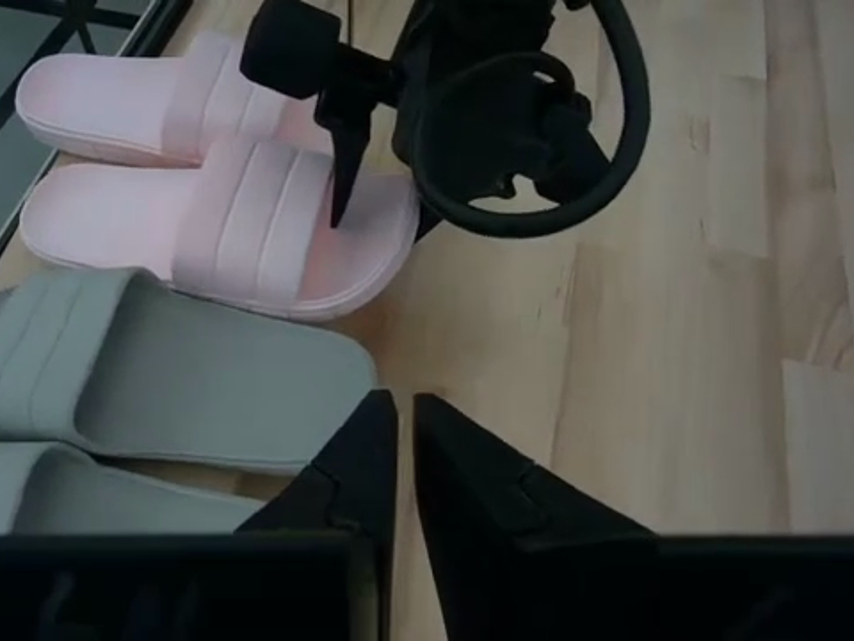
how long is the thing, the pink slide located at (223, 225) I'd say 0.232 m.
What's the distance from my viewpoint to the pink slide located at (223, 225)? The depth is 0.317 m.
